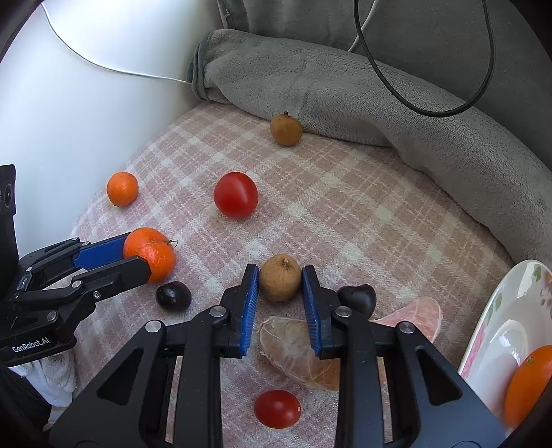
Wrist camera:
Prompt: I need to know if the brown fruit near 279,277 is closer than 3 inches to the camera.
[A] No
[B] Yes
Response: [A]

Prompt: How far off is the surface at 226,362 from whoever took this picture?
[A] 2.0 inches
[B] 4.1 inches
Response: [B]

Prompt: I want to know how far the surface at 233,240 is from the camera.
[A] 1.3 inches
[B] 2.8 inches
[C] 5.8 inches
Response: [C]

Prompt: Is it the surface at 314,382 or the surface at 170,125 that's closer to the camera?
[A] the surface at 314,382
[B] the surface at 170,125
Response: [A]

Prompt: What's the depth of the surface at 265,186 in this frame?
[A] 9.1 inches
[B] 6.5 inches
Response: [B]

